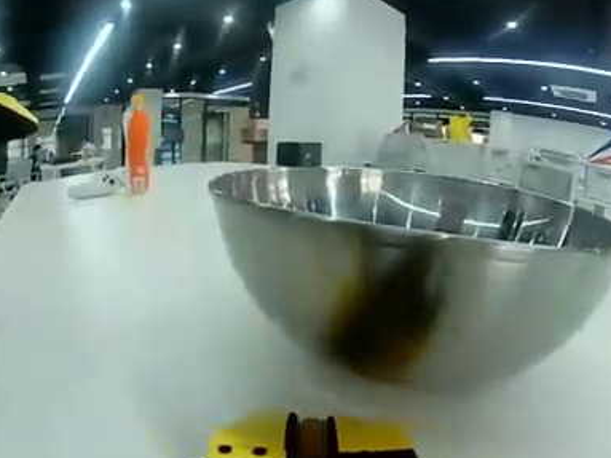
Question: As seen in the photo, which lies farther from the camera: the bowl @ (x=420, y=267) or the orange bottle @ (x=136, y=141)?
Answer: the orange bottle

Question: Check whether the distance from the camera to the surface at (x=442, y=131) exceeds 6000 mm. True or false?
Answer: false

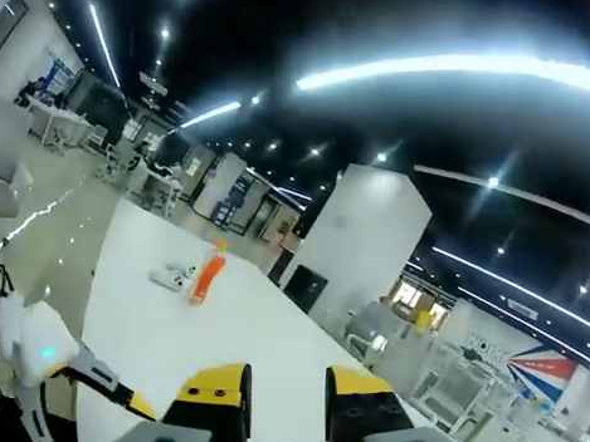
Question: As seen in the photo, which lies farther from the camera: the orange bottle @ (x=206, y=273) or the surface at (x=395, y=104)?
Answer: the surface at (x=395, y=104)

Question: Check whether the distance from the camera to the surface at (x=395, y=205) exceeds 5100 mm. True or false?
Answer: false

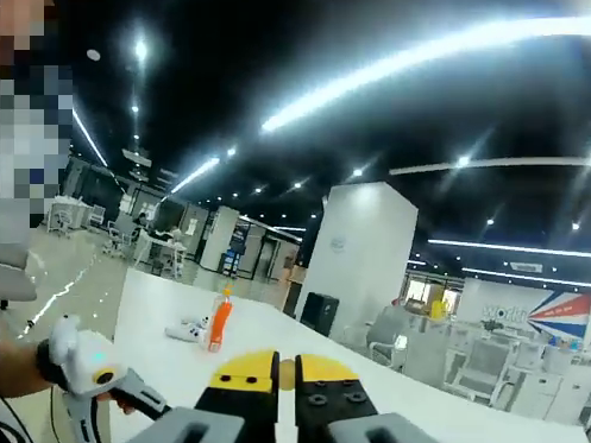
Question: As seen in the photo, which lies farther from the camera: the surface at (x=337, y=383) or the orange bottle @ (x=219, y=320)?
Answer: the orange bottle @ (x=219, y=320)

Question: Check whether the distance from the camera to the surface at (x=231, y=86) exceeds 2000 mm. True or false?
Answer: true

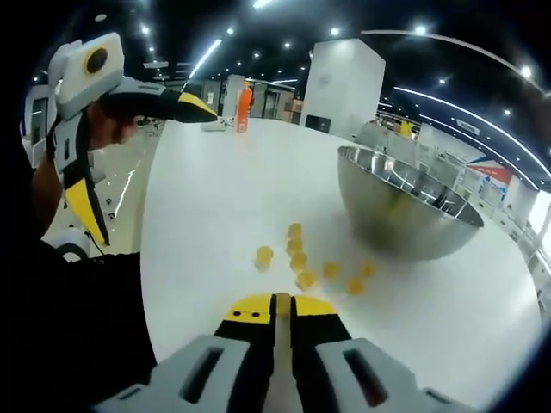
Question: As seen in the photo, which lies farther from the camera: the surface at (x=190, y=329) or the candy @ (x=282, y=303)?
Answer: the candy @ (x=282, y=303)

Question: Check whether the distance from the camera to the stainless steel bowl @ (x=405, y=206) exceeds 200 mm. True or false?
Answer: false

